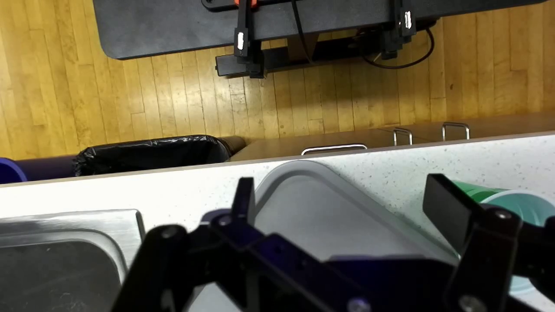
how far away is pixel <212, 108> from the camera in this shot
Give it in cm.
124.7

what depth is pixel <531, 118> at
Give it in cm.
100.9

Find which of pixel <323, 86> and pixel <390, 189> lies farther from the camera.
pixel <323, 86>

